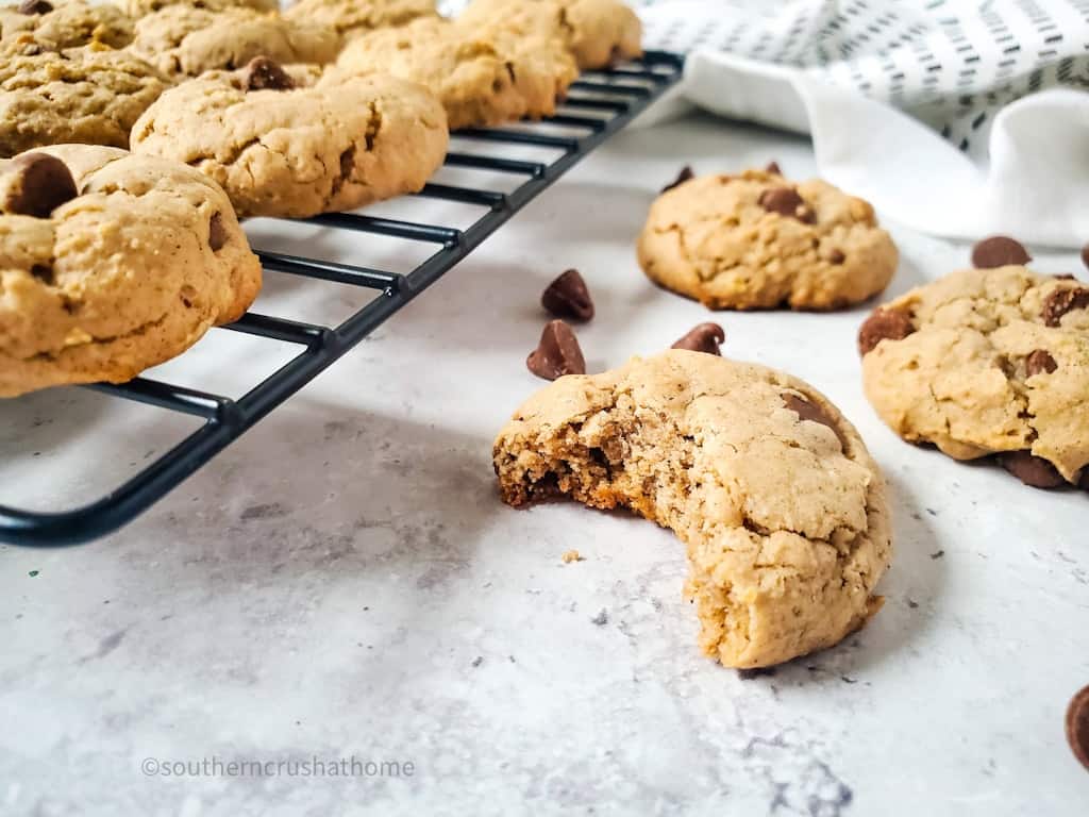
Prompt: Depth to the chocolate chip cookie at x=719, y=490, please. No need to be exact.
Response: approx. 8 in

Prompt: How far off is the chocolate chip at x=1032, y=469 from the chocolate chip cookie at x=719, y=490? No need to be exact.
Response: approx. 2 in

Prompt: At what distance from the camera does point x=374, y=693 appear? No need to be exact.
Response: approx. 8 in

